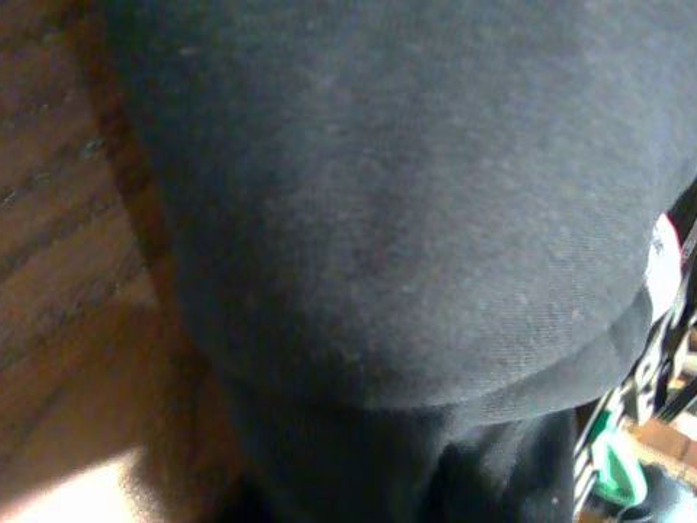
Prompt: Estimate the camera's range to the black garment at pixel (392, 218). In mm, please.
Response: 60

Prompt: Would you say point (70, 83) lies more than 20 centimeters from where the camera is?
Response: No.

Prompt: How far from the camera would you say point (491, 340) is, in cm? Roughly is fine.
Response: 6

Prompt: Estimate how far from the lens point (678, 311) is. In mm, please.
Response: 275

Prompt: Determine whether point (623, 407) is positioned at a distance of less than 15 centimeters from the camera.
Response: No.

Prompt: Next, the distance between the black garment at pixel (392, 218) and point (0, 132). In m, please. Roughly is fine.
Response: 0.06

